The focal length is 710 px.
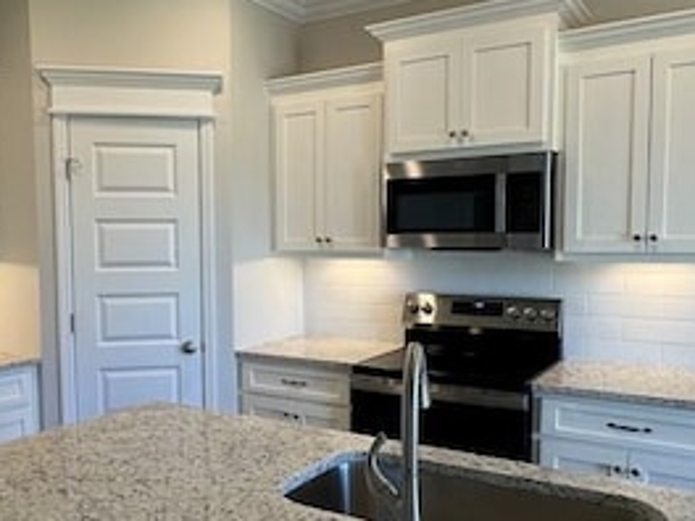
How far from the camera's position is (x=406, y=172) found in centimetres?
338

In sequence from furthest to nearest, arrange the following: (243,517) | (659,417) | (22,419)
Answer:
(22,419) → (659,417) → (243,517)

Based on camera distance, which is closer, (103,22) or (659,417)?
(659,417)

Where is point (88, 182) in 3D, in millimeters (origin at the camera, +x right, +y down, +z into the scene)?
(-1273, -374, 3349)

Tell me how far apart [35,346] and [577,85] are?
9.11 ft

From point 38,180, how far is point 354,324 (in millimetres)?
1832

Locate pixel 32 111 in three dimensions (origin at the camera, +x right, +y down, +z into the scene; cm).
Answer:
(-152, -71, 330)

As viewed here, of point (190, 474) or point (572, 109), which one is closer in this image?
point (190, 474)

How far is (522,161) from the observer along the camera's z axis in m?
3.14

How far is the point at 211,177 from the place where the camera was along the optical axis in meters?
3.56

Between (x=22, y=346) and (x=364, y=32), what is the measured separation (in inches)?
97.6

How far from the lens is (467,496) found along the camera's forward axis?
1.77 m

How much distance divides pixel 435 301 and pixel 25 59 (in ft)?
7.72

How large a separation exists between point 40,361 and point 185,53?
66.8 inches

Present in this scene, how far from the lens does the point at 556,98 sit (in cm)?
312

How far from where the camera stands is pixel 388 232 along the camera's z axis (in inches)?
136

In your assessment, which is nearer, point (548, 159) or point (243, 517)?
point (243, 517)

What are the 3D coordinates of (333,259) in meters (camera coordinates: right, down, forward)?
(-0.11, 0.00, 4.05)

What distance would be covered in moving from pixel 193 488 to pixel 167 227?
2.07 meters

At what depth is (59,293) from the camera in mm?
3304

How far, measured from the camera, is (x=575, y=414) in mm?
2920

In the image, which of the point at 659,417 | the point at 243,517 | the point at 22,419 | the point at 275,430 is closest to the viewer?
the point at 243,517

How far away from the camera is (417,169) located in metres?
3.36
